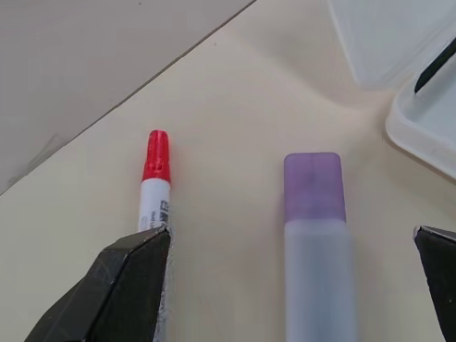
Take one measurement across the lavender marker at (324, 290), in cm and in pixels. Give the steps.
Actual span ≈ 2.7 cm
Opposite edges: (285, 292), (354, 290)
Span in pixels = sqrt((354 - 285)^2 + (292 - 290)^2) = 69 px
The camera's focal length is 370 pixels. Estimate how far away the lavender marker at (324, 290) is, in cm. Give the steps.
Depth = focal length * actual span / span in pixels = 370 * 2.7 / 69 = 14.5 cm
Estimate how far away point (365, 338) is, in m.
0.14
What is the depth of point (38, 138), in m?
0.21
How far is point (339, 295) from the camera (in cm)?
14.0
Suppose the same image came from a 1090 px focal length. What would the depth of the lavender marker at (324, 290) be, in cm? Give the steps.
Depth = focal length * actual span / span in pixels = 1090 * 2.7 / 69 = 42.7 cm
